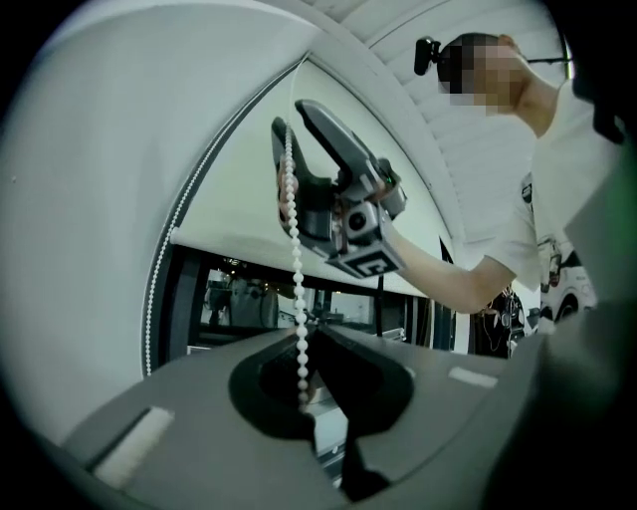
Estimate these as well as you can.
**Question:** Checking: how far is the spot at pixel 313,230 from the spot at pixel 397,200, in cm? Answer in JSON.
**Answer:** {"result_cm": 9.0}

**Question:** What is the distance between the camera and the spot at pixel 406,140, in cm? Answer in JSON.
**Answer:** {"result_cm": 93.3}

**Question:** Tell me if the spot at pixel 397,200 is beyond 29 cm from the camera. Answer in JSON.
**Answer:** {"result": false}

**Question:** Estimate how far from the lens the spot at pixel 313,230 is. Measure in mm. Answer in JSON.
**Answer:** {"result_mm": 140}

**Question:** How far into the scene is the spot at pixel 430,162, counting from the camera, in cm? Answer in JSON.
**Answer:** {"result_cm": 107.4}

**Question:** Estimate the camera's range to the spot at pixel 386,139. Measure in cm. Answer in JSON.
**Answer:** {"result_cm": 79.0}

